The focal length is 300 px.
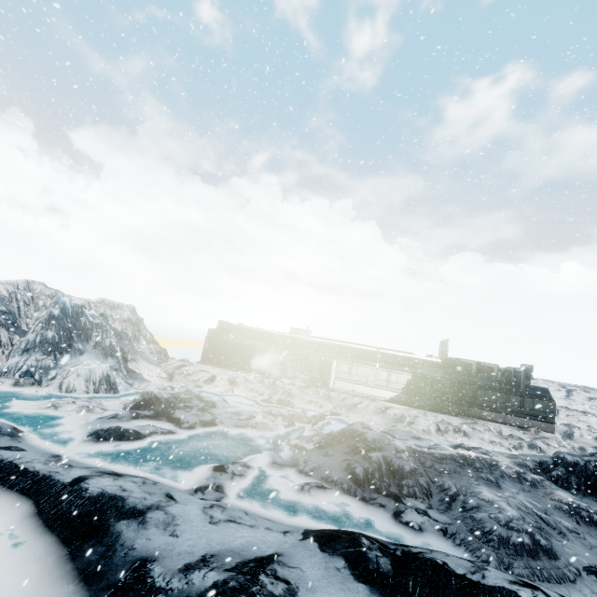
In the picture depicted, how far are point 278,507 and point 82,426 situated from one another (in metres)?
8.88

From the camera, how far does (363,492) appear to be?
413 inches

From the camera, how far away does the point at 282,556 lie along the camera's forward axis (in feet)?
20.9

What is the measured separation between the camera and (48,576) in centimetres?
548

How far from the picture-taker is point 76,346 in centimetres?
2064

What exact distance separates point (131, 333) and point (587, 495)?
103 ft

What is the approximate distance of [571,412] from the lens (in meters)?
32.4

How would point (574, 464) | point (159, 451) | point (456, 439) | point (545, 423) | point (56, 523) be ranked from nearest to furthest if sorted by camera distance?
point (56, 523), point (159, 451), point (574, 464), point (456, 439), point (545, 423)

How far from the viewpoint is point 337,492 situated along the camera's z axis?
34.3 feet

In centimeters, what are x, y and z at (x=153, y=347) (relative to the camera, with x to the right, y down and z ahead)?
(-1374, 464, 2828)

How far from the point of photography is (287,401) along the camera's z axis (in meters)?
22.8

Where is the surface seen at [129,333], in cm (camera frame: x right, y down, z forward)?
(-1526, 315, 2691)

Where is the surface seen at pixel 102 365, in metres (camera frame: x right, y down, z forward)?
(-12.23, 4.15, 18.59)

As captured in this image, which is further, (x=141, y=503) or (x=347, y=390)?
(x=347, y=390)

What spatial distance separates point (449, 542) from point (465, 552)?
44 centimetres

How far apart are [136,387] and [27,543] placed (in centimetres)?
1476

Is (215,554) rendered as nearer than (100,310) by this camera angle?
Yes

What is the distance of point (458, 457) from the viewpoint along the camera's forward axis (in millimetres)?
12320

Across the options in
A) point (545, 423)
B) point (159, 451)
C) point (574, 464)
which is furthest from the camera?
point (545, 423)

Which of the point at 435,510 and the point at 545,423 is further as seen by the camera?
the point at 545,423

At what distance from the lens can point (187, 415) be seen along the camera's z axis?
15.2 metres

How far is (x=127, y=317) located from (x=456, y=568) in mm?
28950

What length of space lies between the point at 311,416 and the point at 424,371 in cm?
1297
